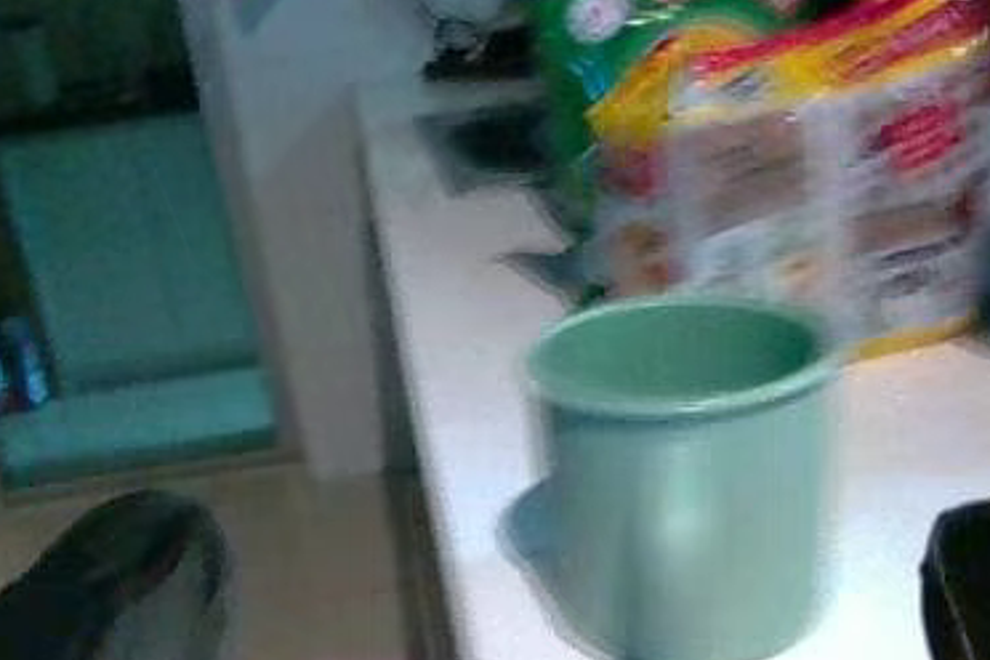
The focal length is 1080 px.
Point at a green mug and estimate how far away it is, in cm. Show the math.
Position in the image: (685, 405)
Endpoints: (549, 484), (826, 484)
Apparent size = 826 − 549 = 277 px
True size ≈ 6.8 cm
Distance from the camera = focal length × true size ÷ apparent size = 1080 × 6.8 ÷ 277 = 26.5 cm
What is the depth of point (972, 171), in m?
0.418
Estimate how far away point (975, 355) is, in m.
0.429
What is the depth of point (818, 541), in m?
0.274
